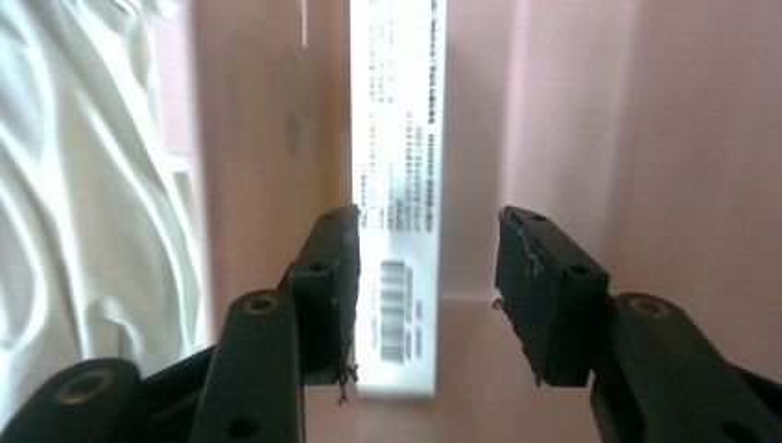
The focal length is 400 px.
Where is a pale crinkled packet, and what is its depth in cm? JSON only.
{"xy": [83, 185], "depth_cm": 21.8}
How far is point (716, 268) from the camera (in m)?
0.209
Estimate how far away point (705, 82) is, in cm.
19.0
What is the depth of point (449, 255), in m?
0.227
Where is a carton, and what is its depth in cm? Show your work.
Pixel: (397, 139)
Edge pixels: (353, 199), (441, 199)
Size in pixels = 441 − 353 = 88 px
True size ≈ 2.8 cm
Distance = focal length × true size ÷ size in pixels = 400 × 2.8 ÷ 88 = 12.7 cm
